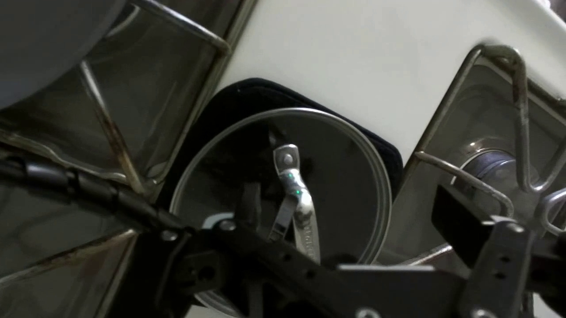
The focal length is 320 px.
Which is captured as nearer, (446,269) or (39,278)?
(39,278)

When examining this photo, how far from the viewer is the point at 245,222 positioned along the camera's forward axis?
0.408 feet

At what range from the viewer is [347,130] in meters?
0.234

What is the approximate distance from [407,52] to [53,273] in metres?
0.301

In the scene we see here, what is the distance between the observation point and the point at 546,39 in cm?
27.6

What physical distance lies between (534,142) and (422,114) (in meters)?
0.139

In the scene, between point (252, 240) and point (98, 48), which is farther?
point (98, 48)

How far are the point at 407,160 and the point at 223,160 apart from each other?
155mm

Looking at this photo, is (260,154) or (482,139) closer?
(260,154)

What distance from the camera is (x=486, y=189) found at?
0.844 feet

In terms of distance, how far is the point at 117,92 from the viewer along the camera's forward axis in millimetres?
213

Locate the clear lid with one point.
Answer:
(345, 199)

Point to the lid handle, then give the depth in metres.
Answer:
(304, 207), 0.198 metres

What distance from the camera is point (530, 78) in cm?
28.3

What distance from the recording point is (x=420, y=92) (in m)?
0.259

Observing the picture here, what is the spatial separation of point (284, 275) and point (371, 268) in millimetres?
29

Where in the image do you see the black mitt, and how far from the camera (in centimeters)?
[251, 94], 21.6 centimeters

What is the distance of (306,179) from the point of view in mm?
241

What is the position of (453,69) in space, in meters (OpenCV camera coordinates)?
(0.135, -0.073, 0.261)

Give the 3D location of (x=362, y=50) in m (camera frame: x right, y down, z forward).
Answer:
(0.056, -0.080, 0.237)
